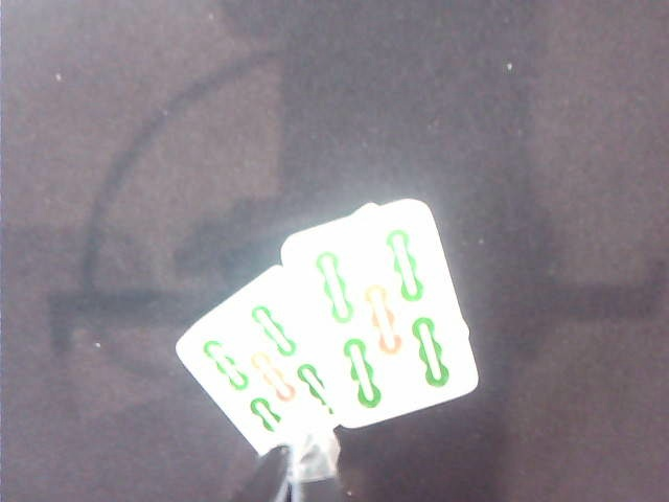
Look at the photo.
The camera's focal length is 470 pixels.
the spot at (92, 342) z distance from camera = 15 centimeters.
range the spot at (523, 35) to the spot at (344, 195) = 7 centimeters.
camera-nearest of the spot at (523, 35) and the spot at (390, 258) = The spot at (390, 258).
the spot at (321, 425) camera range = 13 centimeters.
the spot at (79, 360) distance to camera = 15 centimeters.
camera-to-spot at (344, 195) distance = 14 centimeters.
